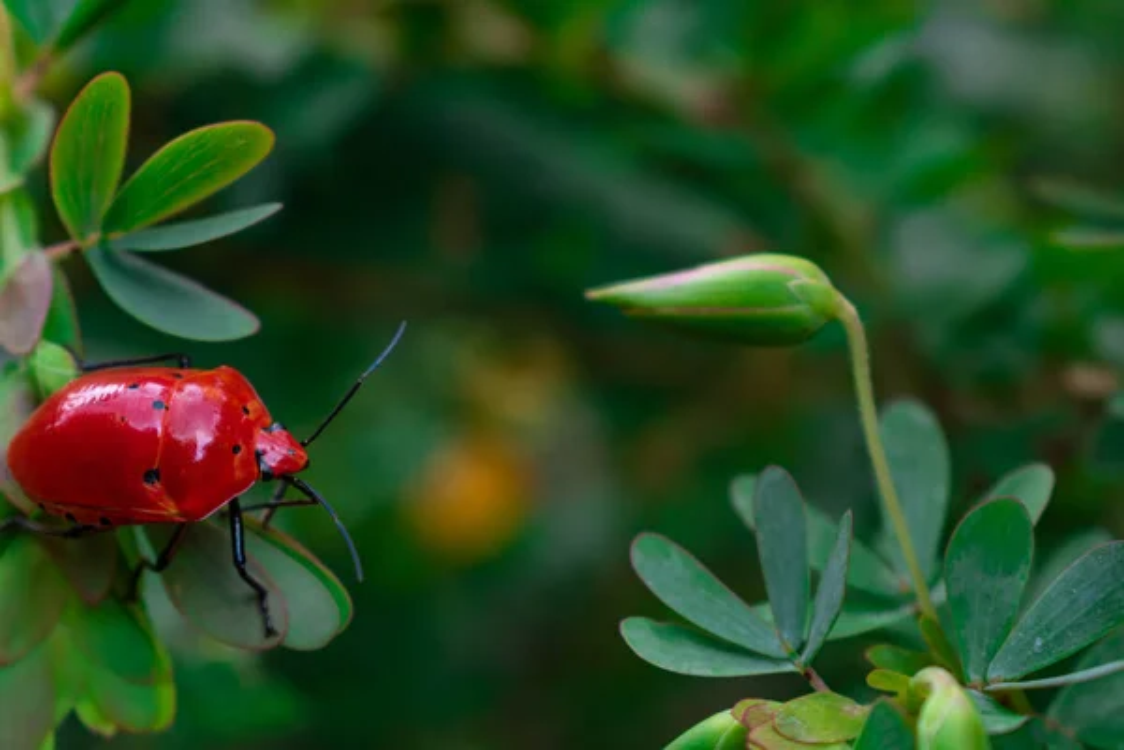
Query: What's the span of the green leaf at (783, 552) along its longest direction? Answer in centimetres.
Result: 1.1 cm
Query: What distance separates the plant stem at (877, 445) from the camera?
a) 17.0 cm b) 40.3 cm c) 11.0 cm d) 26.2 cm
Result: c
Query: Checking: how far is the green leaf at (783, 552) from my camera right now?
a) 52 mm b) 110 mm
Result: b
